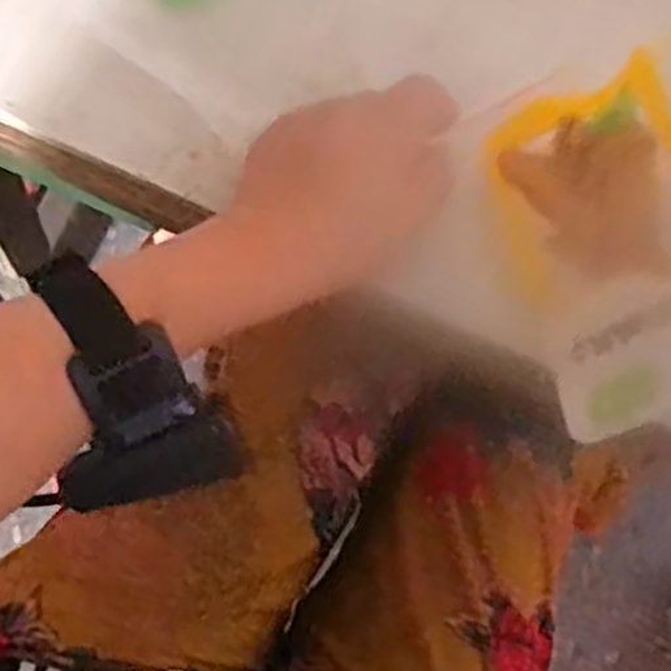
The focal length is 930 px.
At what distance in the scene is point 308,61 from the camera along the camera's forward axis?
0.424 meters

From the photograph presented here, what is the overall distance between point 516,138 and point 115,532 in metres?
0.254

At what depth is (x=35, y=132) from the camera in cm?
40.7

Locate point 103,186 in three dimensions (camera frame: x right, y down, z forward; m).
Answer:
(-0.103, -0.066, 0.406)

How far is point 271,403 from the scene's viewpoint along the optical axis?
455 mm

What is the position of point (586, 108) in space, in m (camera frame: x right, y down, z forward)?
(0.099, -0.090, 0.378)

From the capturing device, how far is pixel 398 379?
0.482m

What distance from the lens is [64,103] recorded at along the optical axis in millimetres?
410

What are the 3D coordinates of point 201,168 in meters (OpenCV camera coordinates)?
(-0.060, -0.073, 0.406)

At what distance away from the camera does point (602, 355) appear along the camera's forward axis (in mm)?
359

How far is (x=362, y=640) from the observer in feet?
1.514

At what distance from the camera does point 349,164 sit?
0.351 m

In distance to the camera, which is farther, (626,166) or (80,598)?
(80,598)

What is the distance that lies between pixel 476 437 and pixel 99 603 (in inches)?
7.84

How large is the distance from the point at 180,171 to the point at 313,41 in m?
0.088

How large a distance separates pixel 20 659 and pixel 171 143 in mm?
236

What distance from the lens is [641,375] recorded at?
0.350m

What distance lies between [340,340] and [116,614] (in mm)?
168

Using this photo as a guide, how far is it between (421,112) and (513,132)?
0.172ft
